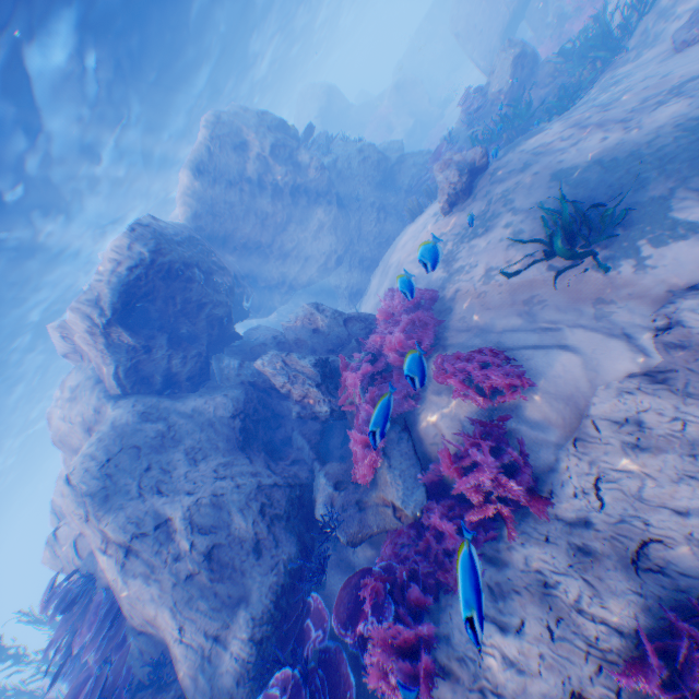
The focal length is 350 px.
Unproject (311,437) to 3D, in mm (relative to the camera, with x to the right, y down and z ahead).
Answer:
(-920, 2146, 8531)

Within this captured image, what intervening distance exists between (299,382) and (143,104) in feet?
48.7

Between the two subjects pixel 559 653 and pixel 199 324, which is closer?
pixel 559 653

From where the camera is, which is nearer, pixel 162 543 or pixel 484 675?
pixel 484 675

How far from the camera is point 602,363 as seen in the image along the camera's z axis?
482 cm

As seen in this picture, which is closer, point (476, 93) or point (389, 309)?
point (389, 309)

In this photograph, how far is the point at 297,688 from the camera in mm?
4410

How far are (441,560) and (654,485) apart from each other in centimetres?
275

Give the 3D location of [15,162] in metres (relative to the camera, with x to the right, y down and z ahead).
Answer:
(-9.94, -5.58, 10.41)

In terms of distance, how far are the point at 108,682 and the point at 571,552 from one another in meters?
7.65

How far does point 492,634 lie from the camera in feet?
13.2

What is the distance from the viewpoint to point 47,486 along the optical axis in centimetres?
6181

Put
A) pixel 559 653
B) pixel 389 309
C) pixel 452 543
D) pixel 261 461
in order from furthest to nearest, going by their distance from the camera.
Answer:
pixel 389 309 → pixel 261 461 → pixel 452 543 → pixel 559 653

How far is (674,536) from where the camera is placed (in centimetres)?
380

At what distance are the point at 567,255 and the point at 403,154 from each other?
13.3m

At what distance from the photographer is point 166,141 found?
61.5ft

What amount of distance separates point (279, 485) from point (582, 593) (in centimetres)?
503

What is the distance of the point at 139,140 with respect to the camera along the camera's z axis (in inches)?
634

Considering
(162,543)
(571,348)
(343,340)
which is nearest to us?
(571,348)

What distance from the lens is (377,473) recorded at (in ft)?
20.4

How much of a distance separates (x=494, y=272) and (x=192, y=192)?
11.3 meters

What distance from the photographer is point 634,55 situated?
997 cm

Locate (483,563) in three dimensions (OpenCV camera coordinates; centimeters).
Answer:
(173, 275, 451)
